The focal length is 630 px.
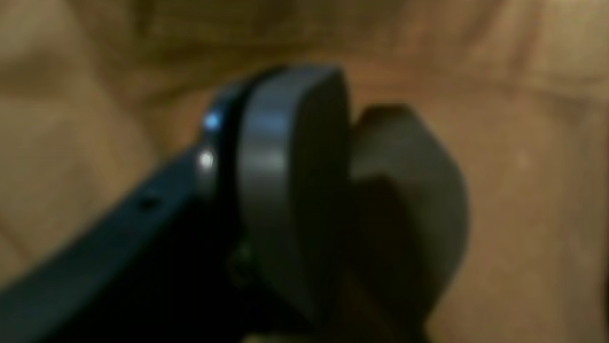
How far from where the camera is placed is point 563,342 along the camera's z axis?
0.311 ft

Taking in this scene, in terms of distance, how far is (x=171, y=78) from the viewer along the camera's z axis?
0.132 meters

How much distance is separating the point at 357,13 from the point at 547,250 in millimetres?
53

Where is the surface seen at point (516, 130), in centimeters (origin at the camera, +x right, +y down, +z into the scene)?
(3.6, -0.7, 10.3)

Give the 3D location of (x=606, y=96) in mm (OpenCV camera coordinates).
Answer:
(47, -12, 91)

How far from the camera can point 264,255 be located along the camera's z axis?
0.090 m

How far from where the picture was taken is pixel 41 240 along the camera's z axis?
0.479 feet

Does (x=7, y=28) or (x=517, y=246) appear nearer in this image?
(x=517, y=246)

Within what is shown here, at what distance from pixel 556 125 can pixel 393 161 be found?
3.0 centimetres

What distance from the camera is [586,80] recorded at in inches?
3.72

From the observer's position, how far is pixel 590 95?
94 mm

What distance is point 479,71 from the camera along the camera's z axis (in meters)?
0.106

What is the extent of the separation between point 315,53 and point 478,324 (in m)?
0.057

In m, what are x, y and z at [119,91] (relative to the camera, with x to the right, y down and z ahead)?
(-0.035, -0.016, 0.137)

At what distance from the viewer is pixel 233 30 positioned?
0.122 meters

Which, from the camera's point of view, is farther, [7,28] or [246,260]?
[7,28]

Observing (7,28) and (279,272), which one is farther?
(7,28)

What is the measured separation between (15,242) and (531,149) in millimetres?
112

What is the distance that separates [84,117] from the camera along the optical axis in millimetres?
146

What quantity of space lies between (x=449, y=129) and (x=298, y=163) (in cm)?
3.5

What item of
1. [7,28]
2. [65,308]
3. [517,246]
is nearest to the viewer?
[65,308]

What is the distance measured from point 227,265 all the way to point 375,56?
4.6cm

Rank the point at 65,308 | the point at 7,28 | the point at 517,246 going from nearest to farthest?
the point at 65,308 < the point at 517,246 < the point at 7,28
